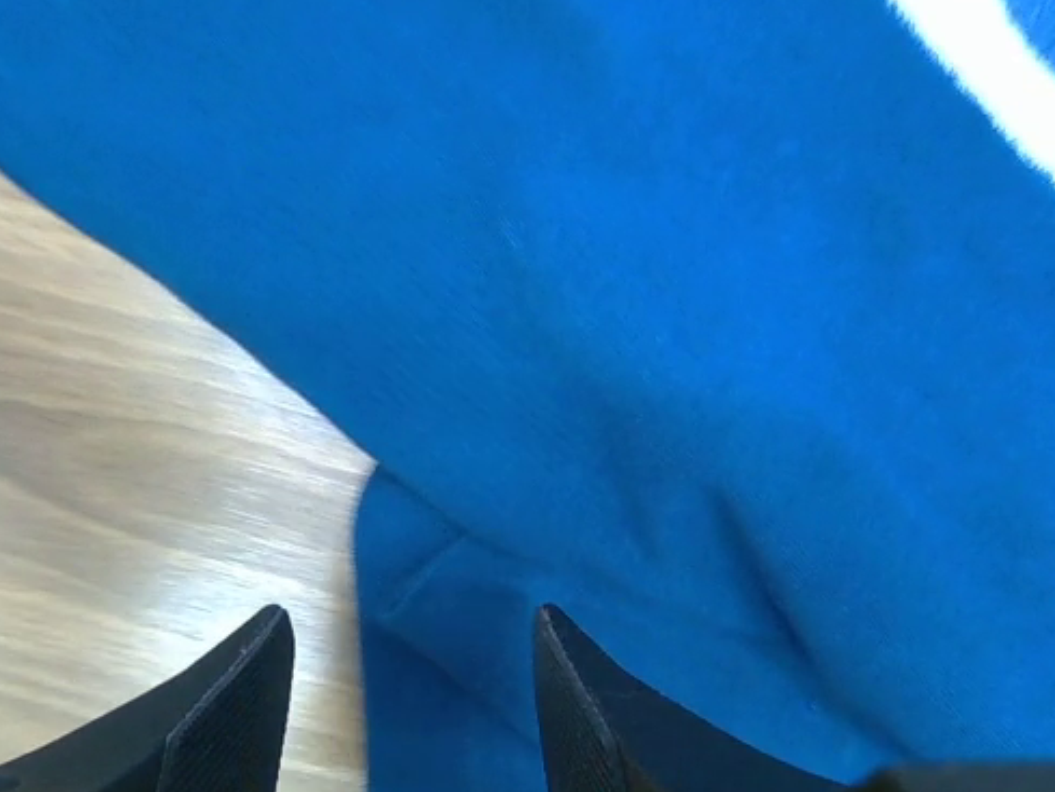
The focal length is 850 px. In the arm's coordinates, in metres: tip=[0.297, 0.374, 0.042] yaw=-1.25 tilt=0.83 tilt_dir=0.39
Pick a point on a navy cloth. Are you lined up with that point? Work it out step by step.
Navy cloth: pixel (721, 350)
Spot straight below the gripper: (418, 610)
Gap right in the picture ≈ 0.052 m
Gap up in the picture ≈ 0.046 m
Picture right, in the arm's axes = (cos(yaw), sin(yaw)) = (cos(-1.25), sin(-1.25)) = (0.315, -0.949)
Picture up, in the arm's axes = (-sin(yaw), cos(yaw)) = (0.949, 0.315)
Move = gap right · picture right + gap up · picture up = 0.052 · (0.315, -0.949) + 0.046 · (0.949, 0.315) = (0.060, -0.035) m
Target = tip + move = (0.297, 0.374) + (0.060, -0.035) = (0.357, 0.339) m
Distance to move = √(0.060² + (-0.035)²) = 0.069 m
Lined up (within 0.02 m)? 0.069 ≥ 0.02, so no
